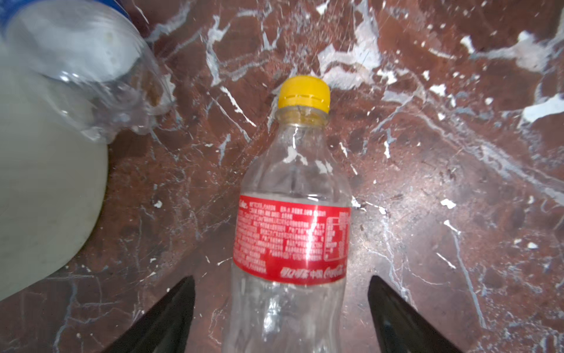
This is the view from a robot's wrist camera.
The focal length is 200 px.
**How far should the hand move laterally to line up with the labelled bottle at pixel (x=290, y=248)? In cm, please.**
Close to 0.5cm right.

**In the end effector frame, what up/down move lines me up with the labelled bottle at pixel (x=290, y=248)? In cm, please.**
Move 2.6cm up.

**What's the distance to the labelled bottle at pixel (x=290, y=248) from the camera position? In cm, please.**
Maybe 8.1cm.

